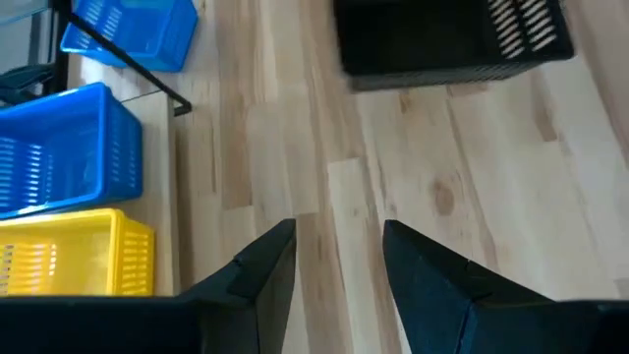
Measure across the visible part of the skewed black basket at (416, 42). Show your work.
Real span: about 21.7 cm
Edges: (339, 45), (572, 45)
Span in the image = 572 - 339 = 233 px
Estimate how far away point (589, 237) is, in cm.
27.3
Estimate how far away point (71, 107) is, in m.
0.321
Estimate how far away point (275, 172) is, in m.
0.353
